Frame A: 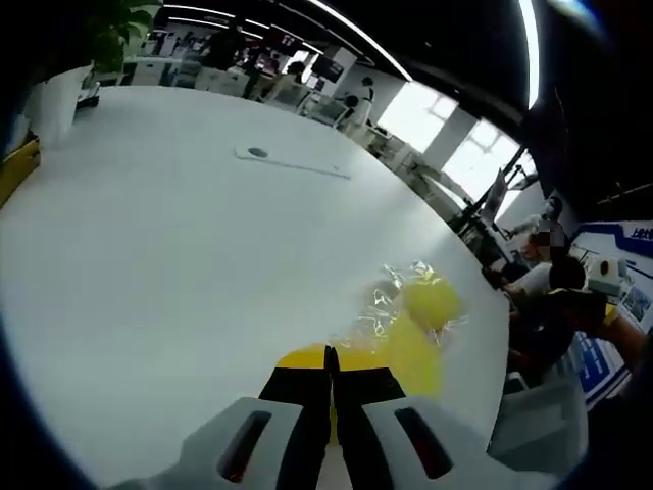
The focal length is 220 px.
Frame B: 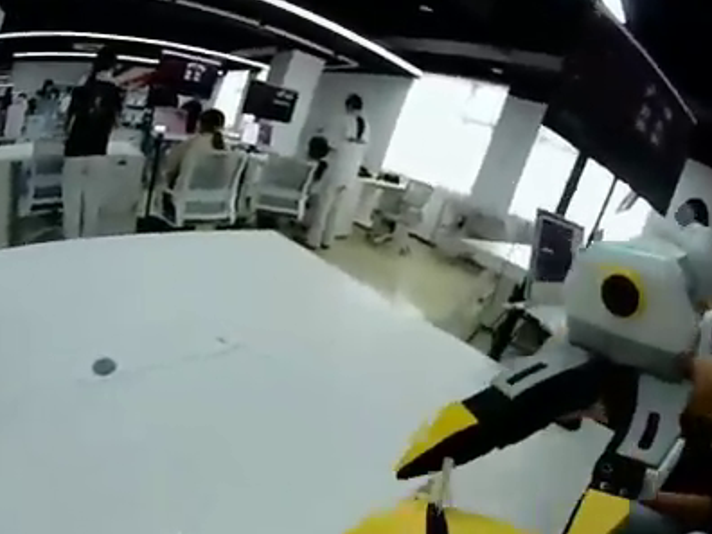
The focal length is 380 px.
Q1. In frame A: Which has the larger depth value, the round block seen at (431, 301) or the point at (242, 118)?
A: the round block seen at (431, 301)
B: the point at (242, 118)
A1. B

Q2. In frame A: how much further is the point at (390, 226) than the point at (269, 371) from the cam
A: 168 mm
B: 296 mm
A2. B

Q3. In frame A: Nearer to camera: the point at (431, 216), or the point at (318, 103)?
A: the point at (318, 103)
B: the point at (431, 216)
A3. B

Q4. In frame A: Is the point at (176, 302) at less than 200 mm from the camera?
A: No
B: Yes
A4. B

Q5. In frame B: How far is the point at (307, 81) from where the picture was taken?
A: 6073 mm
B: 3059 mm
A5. A

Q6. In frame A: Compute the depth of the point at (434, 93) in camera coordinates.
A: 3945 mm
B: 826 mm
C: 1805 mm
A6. A

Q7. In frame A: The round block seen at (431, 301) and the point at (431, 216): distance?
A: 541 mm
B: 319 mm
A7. A

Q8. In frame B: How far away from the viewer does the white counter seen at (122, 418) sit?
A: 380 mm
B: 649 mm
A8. A

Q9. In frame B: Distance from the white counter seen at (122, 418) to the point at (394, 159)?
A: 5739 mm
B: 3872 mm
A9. A

